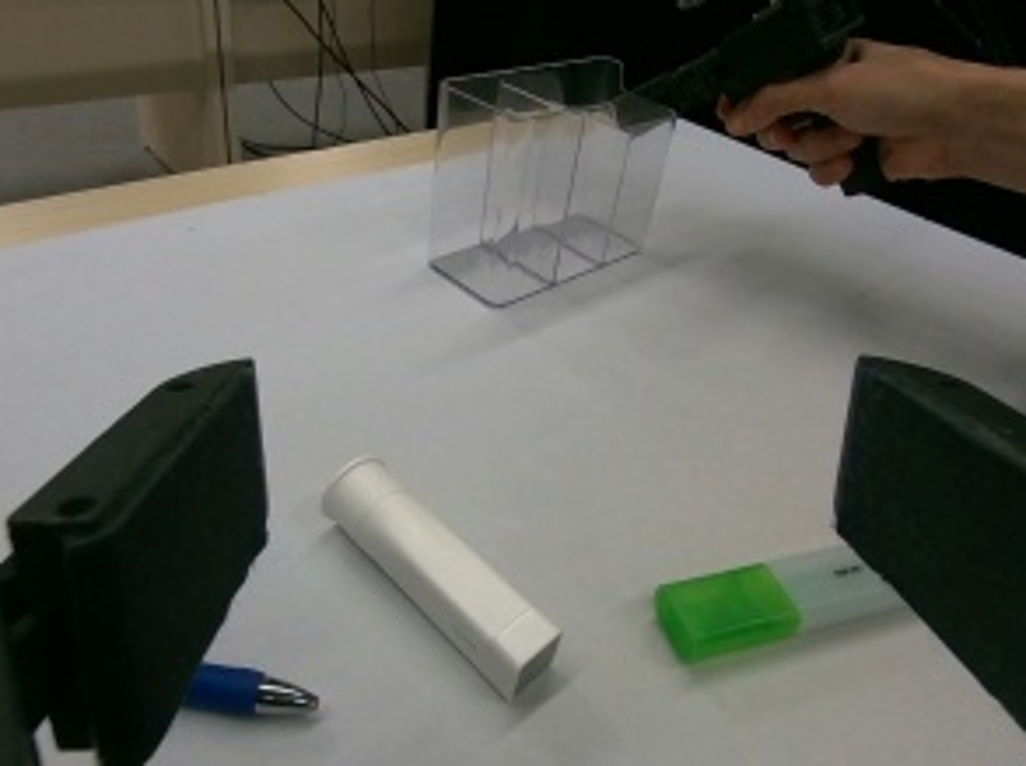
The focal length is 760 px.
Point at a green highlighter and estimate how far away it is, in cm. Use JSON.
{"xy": [758, 603], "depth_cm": 23.9}
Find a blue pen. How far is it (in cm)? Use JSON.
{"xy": [239, 690], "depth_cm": 20.4}
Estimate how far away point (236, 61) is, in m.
1.650
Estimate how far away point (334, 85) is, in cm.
187.8
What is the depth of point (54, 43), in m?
1.434
